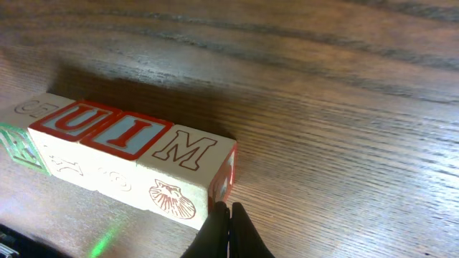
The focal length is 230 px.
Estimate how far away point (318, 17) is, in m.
0.07
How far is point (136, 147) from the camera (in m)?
0.10
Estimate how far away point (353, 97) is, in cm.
7.5
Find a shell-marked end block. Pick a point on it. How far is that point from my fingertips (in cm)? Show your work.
Where the fingertips would meet: at (226, 213), depth ≈ 9.5 cm
Shell-marked end block: at (26, 112), depth ≈ 11.7 cm
Ahead = object depth - fingertip depth = 11.7 - 9.5 = 2.2 cm
Right of the fingertips ≈ -10.2 cm
Down from the fingertips ≈ -4.3 cm
Total distance = √(ahead² + right² + down²) = √(2.2² + (-10.2)² + (-4.3)²) = 11.3 cm
